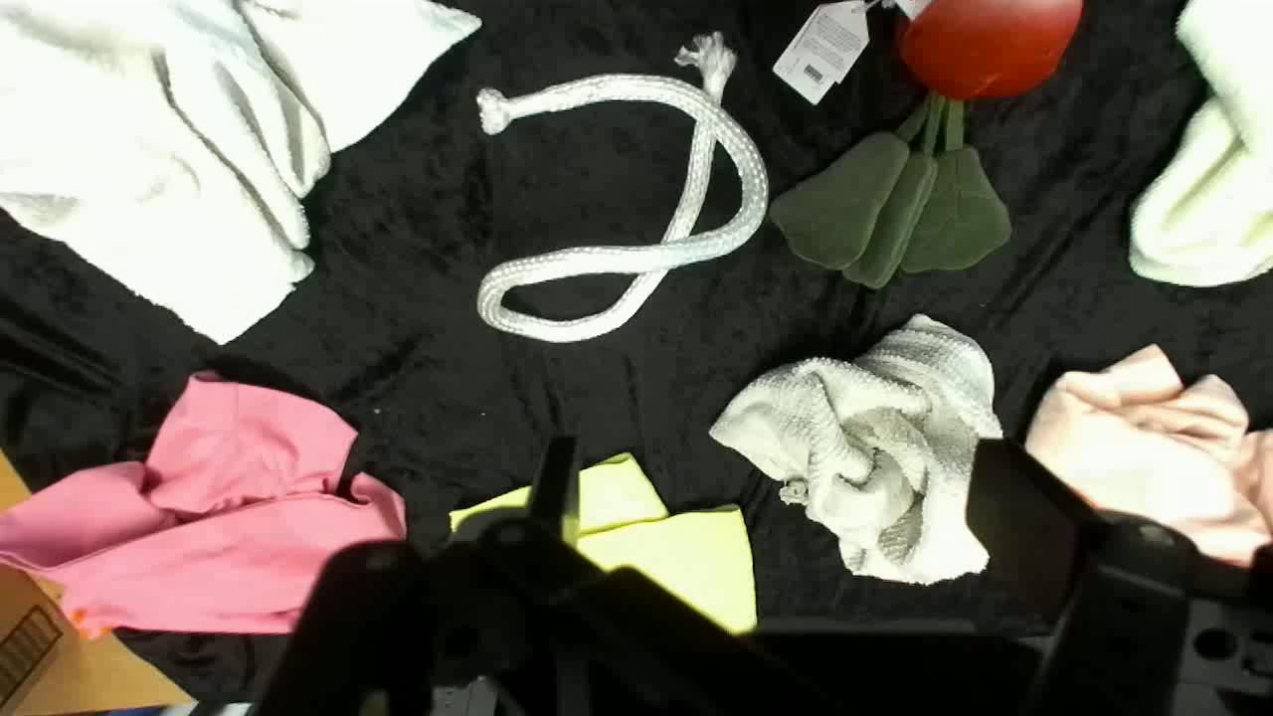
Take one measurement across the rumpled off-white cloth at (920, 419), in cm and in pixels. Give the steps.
Real span ≈ 14.9 cm
Opposite edges: (820, 523), (985, 353)
Apparent span = √((985 - 820)² + (523 - 353)²) = 237 px
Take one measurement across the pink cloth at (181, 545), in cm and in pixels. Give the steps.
Real span ≈ 24.0 cm
Opposite edges: (75, 622), (348, 426)
Apparent span = √((348 - 75)² + (622 - 426)²) = 336 px
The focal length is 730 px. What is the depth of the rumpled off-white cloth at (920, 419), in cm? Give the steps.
Distance = focal length · real span / apparent span = 730 · 14.9 / 237 = 45.9 cm
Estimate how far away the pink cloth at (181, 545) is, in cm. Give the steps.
Distance = focal length · real span / apparent span = 730 · 24.0 / 336 = 52.1 cm
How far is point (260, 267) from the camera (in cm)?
43.5
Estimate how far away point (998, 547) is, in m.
0.15
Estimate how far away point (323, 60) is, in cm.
38.8
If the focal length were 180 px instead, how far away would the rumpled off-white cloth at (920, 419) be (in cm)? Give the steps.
Distance = focal length · real span / apparent span = 180 · 14.9 / 237 = 11.3 cm
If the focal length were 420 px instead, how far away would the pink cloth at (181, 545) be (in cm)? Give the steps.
Distance = focal length · real span / apparent span = 420 · 24.0 / 336 = 30.0 cm
